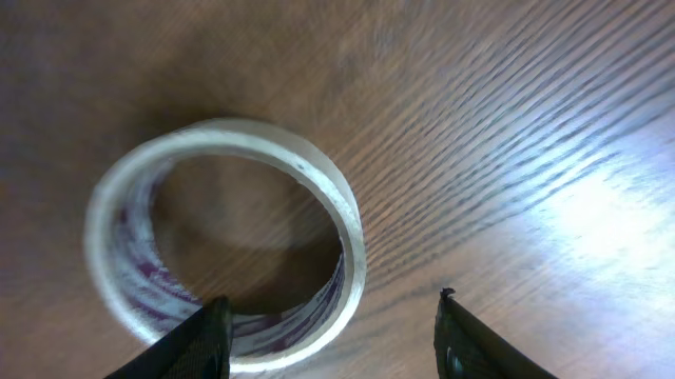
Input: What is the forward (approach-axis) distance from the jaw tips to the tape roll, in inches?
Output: 1.0 inches
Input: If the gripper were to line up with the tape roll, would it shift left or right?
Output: left
